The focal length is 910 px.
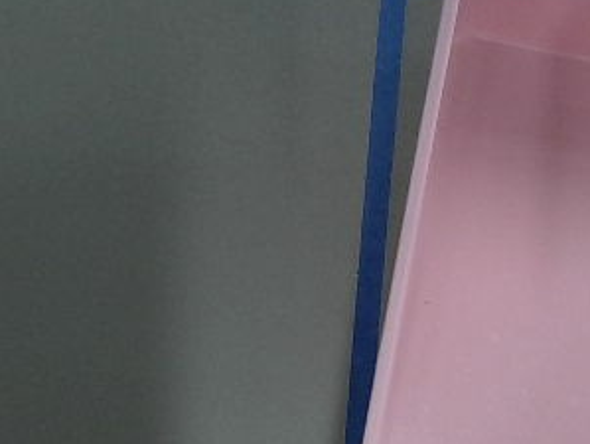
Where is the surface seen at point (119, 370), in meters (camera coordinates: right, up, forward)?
(-0.068, -0.058, 0.365)

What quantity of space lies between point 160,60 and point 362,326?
0.129 metres

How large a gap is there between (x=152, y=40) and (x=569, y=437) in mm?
227

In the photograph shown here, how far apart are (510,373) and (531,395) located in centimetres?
1.3

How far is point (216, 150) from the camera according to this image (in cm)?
36.7

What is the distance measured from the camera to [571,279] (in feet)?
1.169

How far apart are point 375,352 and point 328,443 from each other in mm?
41

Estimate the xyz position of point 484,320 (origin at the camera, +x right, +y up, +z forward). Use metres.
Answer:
(0.075, -0.039, 0.357)

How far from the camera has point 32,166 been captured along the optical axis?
0.369m

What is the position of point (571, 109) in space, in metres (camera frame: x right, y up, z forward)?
(0.110, 0.045, 0.359)

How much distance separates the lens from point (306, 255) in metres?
0.364

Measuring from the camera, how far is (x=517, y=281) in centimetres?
35.7

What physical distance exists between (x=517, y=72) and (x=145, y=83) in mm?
145

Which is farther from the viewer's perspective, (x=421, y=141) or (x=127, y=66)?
(x=127, y=66)

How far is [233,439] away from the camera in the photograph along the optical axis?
363 mm

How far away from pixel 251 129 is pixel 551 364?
151mm

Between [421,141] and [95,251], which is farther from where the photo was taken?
[95,251]

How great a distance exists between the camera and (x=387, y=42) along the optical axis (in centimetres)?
36.5

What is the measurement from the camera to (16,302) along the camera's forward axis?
1.207 ft

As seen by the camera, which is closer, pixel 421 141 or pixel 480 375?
pixel 421 141

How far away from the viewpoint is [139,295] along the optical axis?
36.6 centimetres
